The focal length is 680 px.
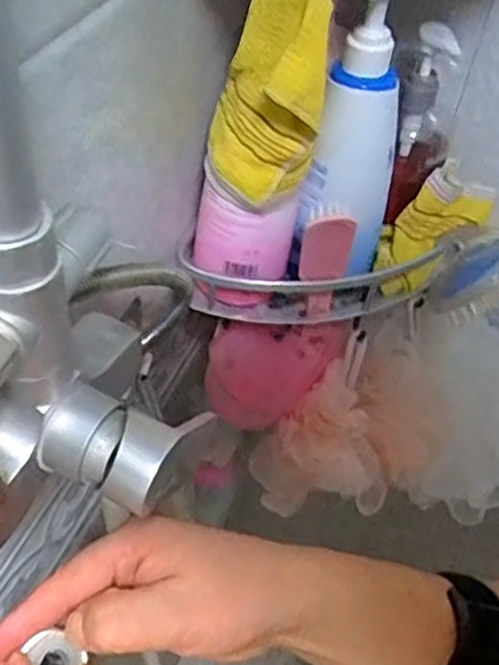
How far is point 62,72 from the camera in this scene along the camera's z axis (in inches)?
11.92

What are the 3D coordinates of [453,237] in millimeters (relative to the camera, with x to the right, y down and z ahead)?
(153, -72, 515)

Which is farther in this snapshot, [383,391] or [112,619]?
[383,391]

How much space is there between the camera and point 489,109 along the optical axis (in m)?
0.491

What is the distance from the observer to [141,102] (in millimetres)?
387

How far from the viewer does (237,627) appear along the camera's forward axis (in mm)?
306

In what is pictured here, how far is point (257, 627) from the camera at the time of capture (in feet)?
1.018

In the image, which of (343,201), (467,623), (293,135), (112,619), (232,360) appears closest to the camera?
(112,619)

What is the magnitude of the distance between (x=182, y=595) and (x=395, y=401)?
312 millimetres

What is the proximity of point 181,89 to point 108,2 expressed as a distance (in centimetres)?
11.7

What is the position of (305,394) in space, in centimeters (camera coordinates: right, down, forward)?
(4.5, 4.9, 55.5)

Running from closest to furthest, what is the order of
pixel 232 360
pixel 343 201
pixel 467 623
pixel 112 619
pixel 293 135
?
pixel 112 619 → pixel 467 623 → pixel 293 135 → pixel 343 201 → pixel 232 360

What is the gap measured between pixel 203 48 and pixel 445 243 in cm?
23.1

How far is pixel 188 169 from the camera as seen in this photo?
1.605 ft

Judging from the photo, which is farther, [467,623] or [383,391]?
[383,391]

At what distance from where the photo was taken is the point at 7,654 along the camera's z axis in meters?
0.303

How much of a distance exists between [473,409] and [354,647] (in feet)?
0.989

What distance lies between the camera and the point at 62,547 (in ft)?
1.670

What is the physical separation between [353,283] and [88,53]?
26.0cm

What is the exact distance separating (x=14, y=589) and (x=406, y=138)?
1.379 ft

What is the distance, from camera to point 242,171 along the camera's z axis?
1.420 feet

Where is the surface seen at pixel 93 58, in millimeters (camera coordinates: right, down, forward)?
(-76, -133, 321)

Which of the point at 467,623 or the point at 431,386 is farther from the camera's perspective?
the point at 431,386
